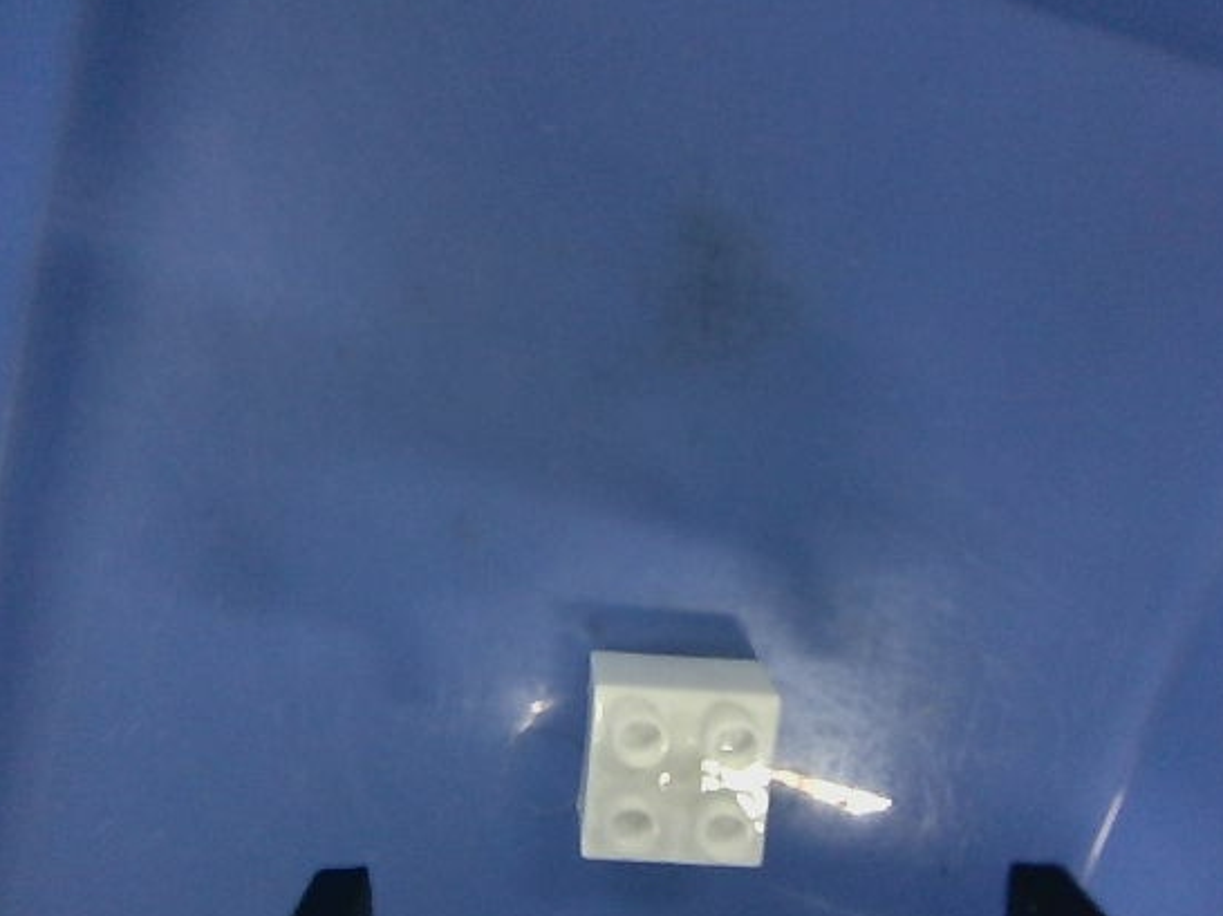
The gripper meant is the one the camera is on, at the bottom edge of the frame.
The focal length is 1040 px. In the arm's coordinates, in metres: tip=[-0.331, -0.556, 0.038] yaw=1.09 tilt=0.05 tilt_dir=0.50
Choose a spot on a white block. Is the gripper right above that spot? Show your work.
White block: at (679, 726)
Going straight down, the gripper lands at: (677, 802)
Error right in the picture ≈ 0.002 m
Error up in the picture ≈ 0.014 m
Picture right, in the arm's axes = (cos(yaw), sin(yaw)) = (cos(1.09), sin(1.09)) = (0.462, 0.887)
Picture up, in the arm's axes = (-sin(yaw), cos(yaw)) = (-0.887, 0.462)
Move = error right · picture right + error up · picture up = 0.002 · (0.462, 0.887) + 0.014 · (-0.887, 0.462) = (-0.011, 0.008) m
Goal = tip + move = (-0.331, -0.556) + (-0.011, 0.008) = (-0.342, -0.548) m
Length of the move = √((-0.011)² + 0.008²) = 0.014 m
Lined up (within 0.02 m)? 0.014 < 0.02, so yes
